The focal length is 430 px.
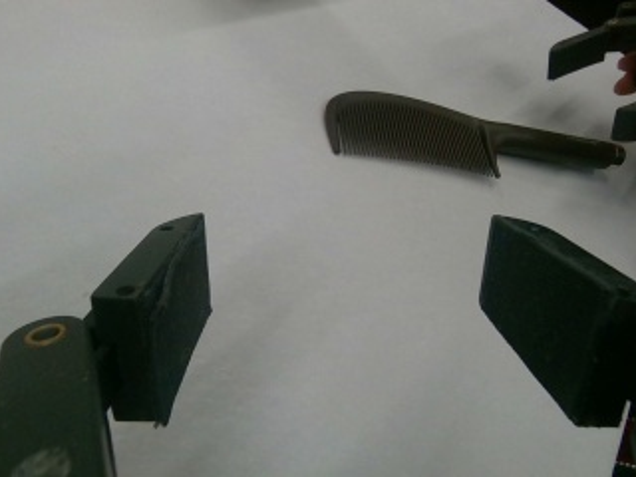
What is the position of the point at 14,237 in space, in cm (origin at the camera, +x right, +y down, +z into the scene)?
(-10.3, 0.0, 14.1)

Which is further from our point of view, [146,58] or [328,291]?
[146,58]

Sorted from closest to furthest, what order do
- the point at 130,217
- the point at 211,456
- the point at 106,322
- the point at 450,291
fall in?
the point at 106,322 < the point at 211,456 < the point at 130,217 < the point at 450,291

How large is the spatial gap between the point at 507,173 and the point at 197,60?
0.20 m

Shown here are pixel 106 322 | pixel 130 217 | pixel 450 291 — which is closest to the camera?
pixel 106 322

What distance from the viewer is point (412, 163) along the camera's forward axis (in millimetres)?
246

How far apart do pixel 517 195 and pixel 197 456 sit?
23.0 centimetres

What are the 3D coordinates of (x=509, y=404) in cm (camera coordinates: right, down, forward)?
(7.9, 6.9, 18.0)

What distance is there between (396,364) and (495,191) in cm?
14.1

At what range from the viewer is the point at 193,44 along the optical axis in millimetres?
234

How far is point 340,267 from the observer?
0.613ft

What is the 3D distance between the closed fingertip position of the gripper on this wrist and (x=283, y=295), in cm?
6.3

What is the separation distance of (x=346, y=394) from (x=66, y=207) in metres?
0.12

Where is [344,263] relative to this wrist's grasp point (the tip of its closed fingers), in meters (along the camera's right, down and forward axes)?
(0.006, 0.009, 0.077)

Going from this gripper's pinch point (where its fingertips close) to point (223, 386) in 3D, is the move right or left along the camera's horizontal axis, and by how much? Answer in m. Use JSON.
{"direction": "left", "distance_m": 0.037}

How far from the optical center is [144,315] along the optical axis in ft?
0.22

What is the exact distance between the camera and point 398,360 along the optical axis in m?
0.17

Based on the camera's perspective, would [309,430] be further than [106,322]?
Yes

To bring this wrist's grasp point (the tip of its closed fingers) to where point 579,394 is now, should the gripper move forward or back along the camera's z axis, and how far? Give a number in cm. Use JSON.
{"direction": "back", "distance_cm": 3.5}

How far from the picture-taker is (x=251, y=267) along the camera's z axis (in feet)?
0.56

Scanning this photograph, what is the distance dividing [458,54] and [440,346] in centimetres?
25.9

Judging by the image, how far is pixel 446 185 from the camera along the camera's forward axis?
0.809 feet

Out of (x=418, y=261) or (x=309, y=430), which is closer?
(x=309, y=430)

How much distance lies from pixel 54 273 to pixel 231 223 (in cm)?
6.7

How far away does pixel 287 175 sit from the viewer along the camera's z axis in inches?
8.08

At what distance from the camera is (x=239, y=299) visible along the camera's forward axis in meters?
0.16

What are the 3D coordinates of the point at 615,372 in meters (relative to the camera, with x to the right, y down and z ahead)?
(0.050, 0.023, 0.075)
